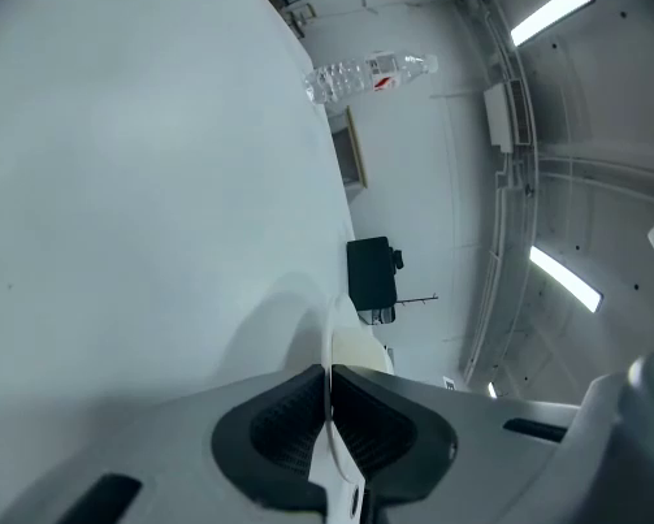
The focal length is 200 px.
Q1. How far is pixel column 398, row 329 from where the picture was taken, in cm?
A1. 428.7cm.

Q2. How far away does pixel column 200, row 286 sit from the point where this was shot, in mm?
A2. It's 77mm away.

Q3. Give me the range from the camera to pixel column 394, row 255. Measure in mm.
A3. Its depth is about 3336mm.

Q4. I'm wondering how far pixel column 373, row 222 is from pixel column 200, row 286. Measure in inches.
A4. They're about 138.3in apart.

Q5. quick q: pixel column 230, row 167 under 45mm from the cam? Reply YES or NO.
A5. NO

